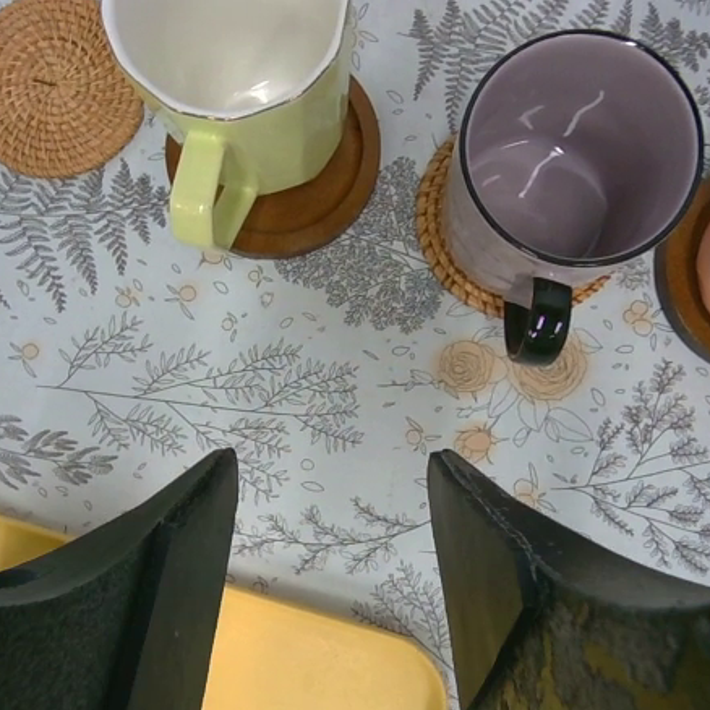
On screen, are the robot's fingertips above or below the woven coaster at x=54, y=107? In the shot, the robot's fingertips are below the woven coaster at x=54, y=107.
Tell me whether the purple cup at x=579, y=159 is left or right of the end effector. I'm going with right.
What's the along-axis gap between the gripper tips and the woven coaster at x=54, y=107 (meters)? 0.241 m more.
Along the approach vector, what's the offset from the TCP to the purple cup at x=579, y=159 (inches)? Roughly 7.8 in.
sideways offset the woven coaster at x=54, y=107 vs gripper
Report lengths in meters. Probably 0.147 m to the left.
